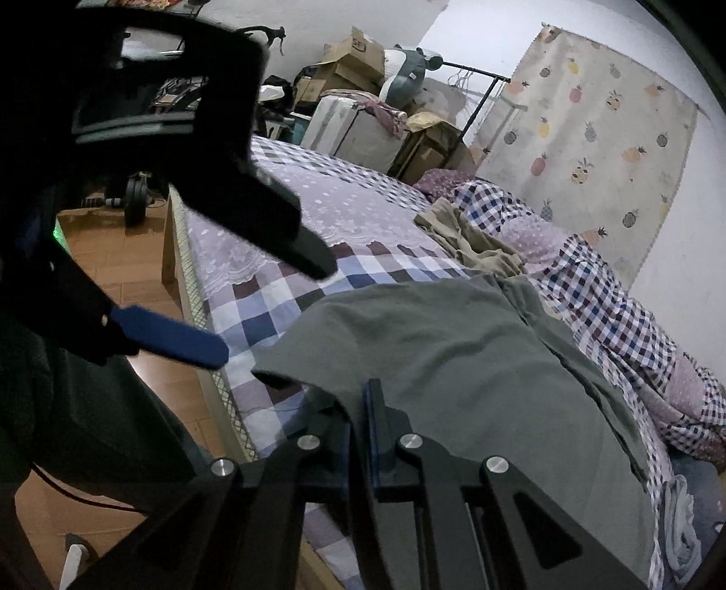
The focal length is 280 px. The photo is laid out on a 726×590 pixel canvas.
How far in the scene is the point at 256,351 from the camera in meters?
0.195

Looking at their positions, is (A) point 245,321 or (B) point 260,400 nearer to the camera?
(B) point 260,400

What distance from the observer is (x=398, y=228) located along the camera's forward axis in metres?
0.368

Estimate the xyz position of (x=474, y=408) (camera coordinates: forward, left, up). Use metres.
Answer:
(0.169, -0.078, -0.063)

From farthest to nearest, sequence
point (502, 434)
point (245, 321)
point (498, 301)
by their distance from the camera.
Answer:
point (498, 301), point (245, 321), point (502, 434)

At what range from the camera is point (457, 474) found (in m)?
0.064

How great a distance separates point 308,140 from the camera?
47.27 inches

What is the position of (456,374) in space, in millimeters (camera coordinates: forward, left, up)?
(188, -70, -43)

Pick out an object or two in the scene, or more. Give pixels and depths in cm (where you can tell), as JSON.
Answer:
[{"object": "khaki garment", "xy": [472, 241]}, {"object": "bed", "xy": [318, 200], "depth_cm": 32.0}, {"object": "grey-green garment", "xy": [454, 354], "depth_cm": 20.1}, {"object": "pineapple curtain", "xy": [604, 136]}, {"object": "bunched checked quilt", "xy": [604, 291]}]

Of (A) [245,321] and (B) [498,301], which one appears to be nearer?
(A) [245,321]

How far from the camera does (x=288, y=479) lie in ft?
0.204

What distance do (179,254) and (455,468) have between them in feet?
1.142

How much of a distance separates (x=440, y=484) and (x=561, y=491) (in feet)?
0.540

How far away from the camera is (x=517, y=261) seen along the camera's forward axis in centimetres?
46.9

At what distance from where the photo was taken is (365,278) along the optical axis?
0.245 meters

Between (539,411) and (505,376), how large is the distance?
0.148ft

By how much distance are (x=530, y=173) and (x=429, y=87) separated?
2.842ft

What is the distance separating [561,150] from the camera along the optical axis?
1.015 m
